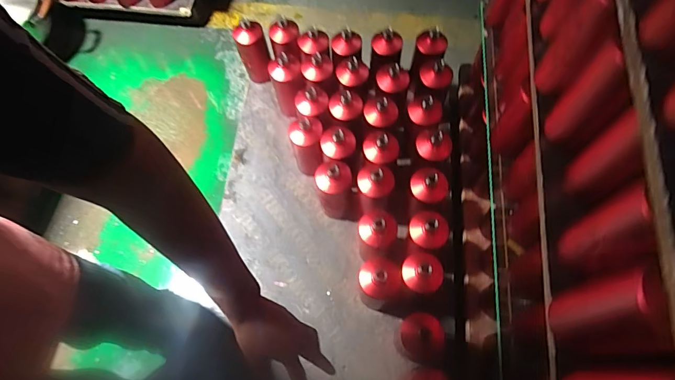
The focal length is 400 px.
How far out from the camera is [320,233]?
3.426ft

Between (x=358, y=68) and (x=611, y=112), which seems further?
(x=358, y=68)

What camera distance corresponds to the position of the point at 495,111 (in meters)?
0.885

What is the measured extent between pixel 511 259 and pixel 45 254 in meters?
0.750

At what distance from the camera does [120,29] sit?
4.505ft

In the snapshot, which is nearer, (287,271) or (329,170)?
(329,170)

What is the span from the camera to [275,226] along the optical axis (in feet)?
3.450

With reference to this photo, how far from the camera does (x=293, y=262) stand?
100.7cm

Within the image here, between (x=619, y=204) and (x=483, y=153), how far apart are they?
25.46 inches

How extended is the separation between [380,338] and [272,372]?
0.253 meters

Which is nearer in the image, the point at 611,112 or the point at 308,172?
the point at 611,112

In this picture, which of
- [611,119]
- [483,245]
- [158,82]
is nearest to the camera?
[611,119]

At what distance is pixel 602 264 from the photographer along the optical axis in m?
0.440

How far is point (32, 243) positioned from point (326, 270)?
2.001ft

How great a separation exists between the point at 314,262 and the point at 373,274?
21.6cm

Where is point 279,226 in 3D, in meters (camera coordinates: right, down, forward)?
(-0.152, 0.095, 1.051)

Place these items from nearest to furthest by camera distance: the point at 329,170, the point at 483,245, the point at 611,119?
the point at 611,119, the point at 329,170, the point at 483,245

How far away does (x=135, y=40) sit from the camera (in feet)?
4.538

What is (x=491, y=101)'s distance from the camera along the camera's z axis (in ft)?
3.009

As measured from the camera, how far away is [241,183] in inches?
43.42

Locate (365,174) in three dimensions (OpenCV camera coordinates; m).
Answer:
(0.063, -0.035, 0.915)

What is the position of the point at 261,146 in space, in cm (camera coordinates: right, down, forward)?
(-21.4, -12.2, 114.4)

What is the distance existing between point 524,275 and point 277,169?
0.669m
